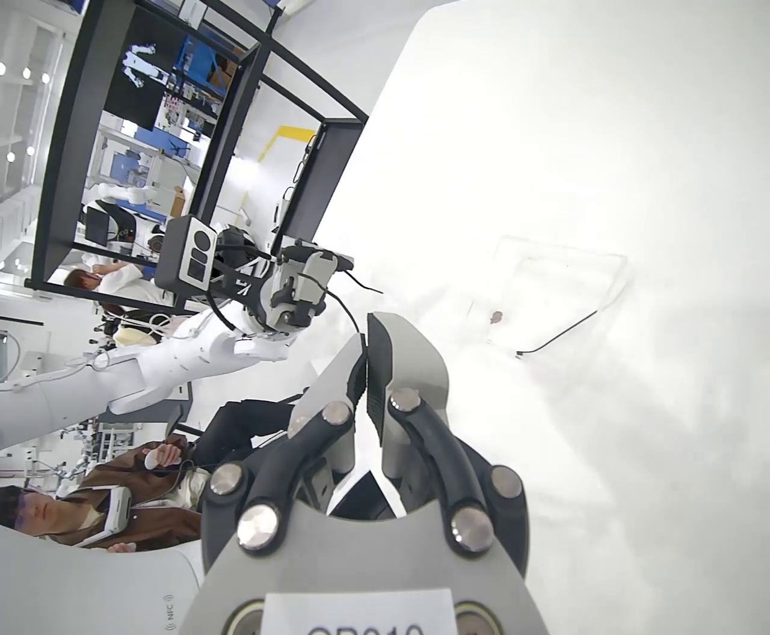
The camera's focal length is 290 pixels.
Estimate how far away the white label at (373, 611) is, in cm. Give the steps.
Real size ≈ 3.7 cm
Edges: (264, 611), (453, 611)
Apparent size = 453 − 264 = 189 px
Depth = focal length × real size / apparent size = 290 × 3.7 / 189 = 5.7 cm
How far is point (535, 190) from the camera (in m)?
0.27
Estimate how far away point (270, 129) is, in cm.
292.2
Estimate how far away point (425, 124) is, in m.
0.40
